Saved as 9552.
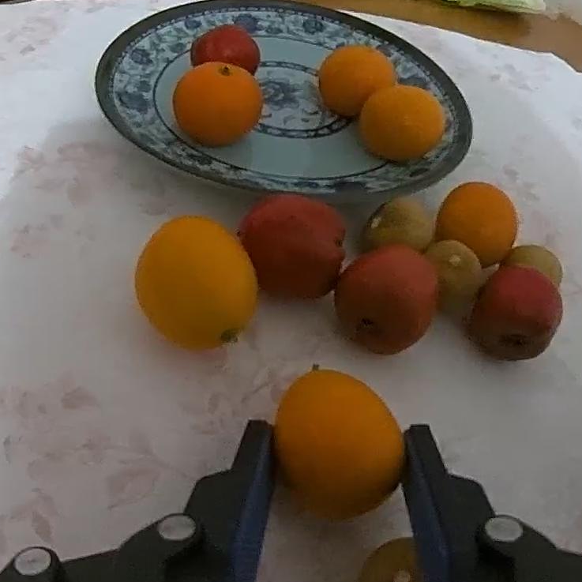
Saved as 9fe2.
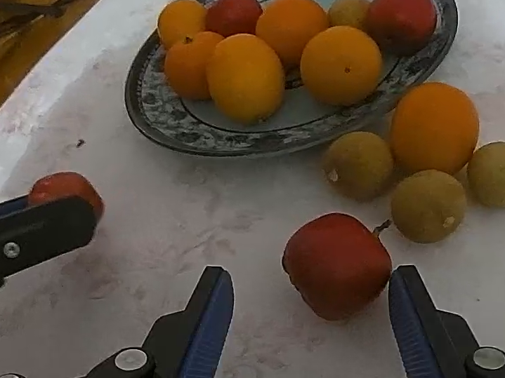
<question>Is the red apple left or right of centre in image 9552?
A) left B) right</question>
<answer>B)</answer>
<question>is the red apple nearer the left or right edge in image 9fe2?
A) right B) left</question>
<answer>A)</answer>
